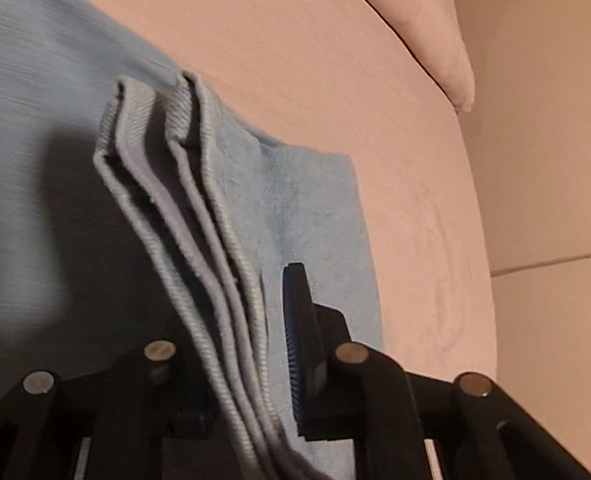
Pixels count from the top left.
pants (x, y): (193, 244)
